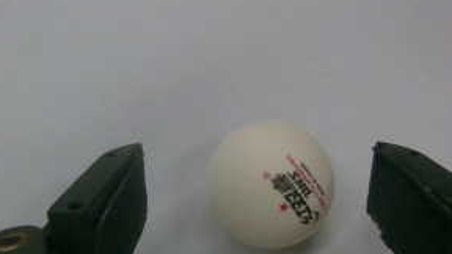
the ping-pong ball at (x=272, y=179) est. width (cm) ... 4
